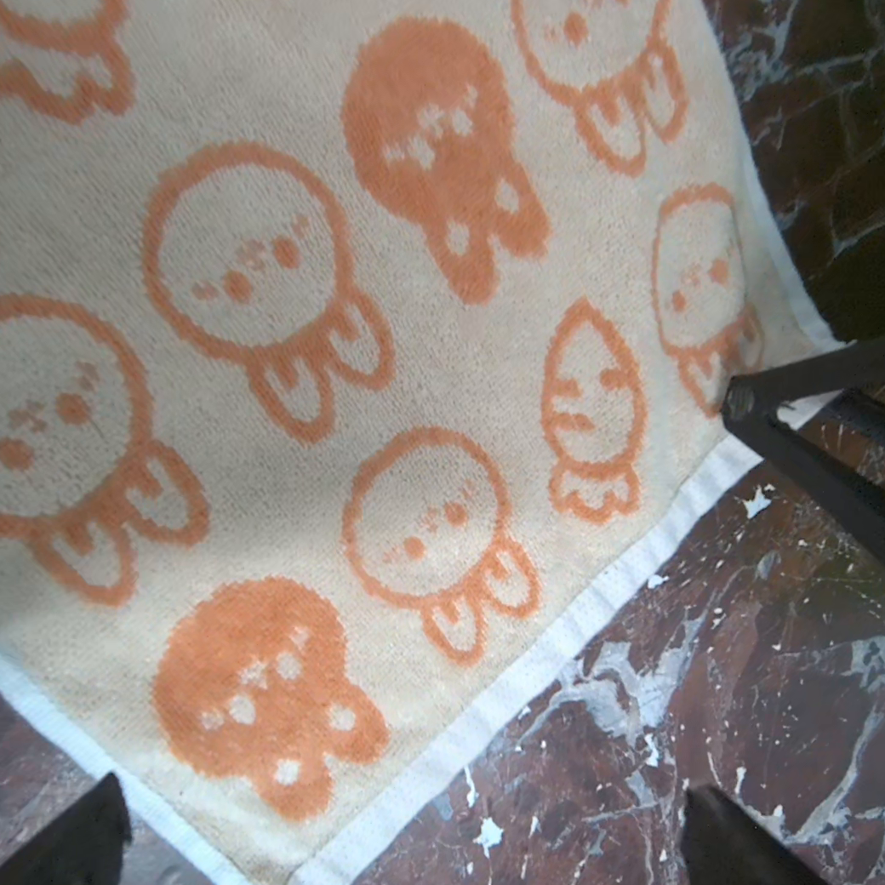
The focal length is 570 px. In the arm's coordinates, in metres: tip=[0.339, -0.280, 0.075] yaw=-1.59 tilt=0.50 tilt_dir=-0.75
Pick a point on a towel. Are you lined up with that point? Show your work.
Towel: at (231, 316)
Going straight down, the gripper lands at: (312, 672)
Error right in the image: about -0.019 m
Error up in the image: about 0.086 m
Image right, in the arm's axes = (cos(yaw), sin(yaw)) = (cos(-1.59), sin(-1.59)) = (-0.019, -1.000)
Image up, in the arm's axes = (-sin(yaw), cos(yaw)) = (1.000, -0.019)
Move = error right * image right + error up * image up = -0.019 * (-0.019, -1.000) + 0.086 * (1.000, -0.019) = (0.086, 0.017) m
Target = tip + move = (0.339, -0.280) + (0.086, 0.017) = (0.425, -0.263) m
Distance to move = sqrt(0.086^2 + 0.017^2) = 0.088 m
Lined up (within 0.02 m)? 0.088 >= 0.02, so no
